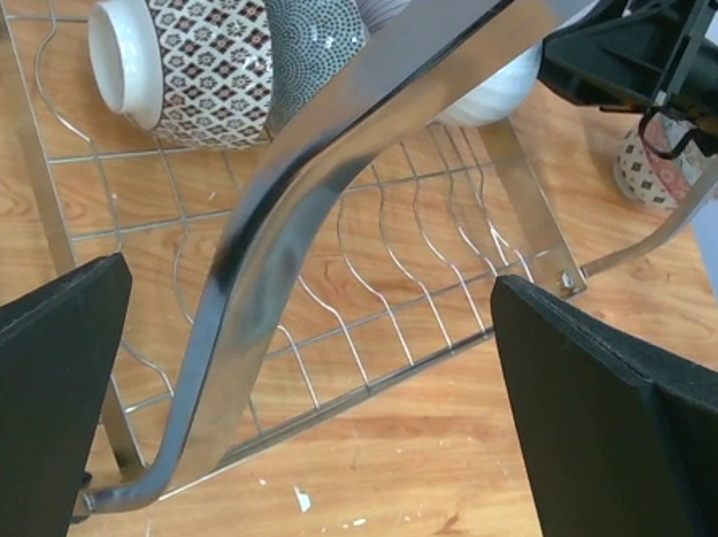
1. State the lateral offset of the loop handle at pixel 270,294 with respect to the gripper tips. A rough figure will do.
Left: 8 millimeters.
2. Along the gripper's pointing direction, how far is the fingertip plane from the patterned bowls at pixel 189,36?
A) 154 millimeters B) 96 millimeters
A) 154 millimeters
3. Operator question: is the patterned bowls at pixel 189,36 on the right of the gripper?
A) No B) Yes
A) No
